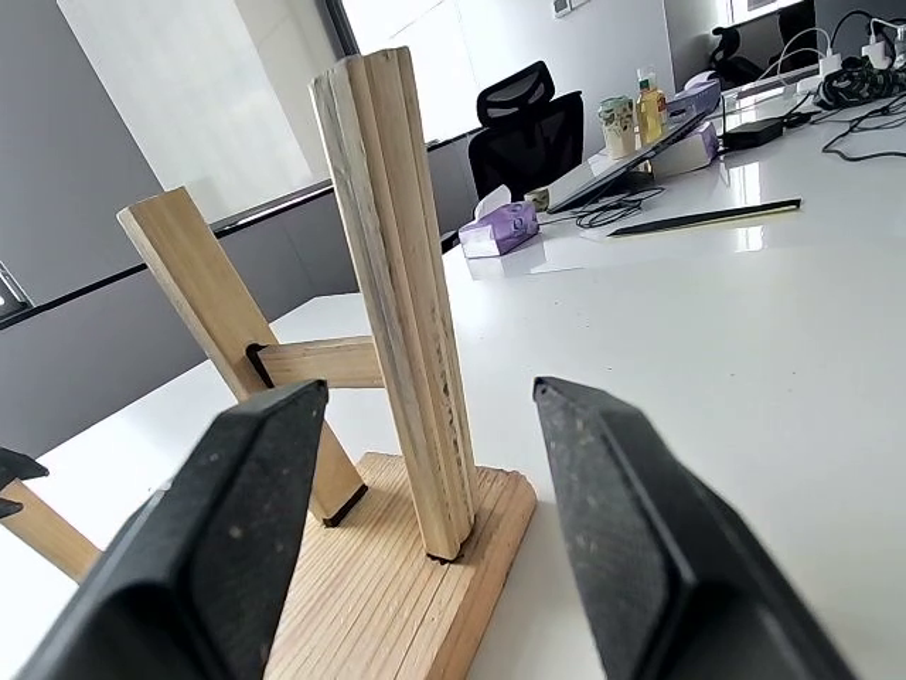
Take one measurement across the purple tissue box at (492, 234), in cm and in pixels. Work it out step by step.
Actual size ≈ 14.7 cm
Edges: (463, 249), (535, 213)
Apparent size = √((535 - 463)² + (249 - 213)²) = 80 px
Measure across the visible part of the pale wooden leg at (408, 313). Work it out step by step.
Actual size ≈ 20.8 cm
Edges: (357, 58), (457, 555)
Apparent size = √((457 - 357)² + (555 - 58)²) = 507 px
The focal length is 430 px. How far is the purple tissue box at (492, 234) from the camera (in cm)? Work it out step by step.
Depth = focal length × actual size / apparent size = 430 × 14.7 / 80 = 79.0 cm
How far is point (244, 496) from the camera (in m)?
0.067
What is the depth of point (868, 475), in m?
0.201
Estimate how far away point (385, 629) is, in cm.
19.8
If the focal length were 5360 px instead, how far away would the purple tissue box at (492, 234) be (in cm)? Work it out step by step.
Depth = focal length × actual size / apparent size = 5360 × 14.7 / 80 = 984.9 cm
